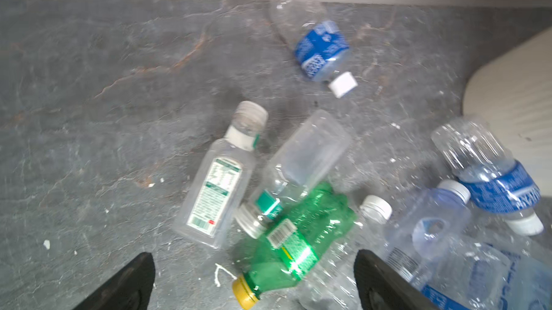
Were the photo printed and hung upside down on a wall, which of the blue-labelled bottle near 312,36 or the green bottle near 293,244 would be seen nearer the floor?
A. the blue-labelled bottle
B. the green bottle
A. the blue-labelled bottle
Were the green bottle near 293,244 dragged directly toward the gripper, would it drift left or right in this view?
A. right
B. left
B. left
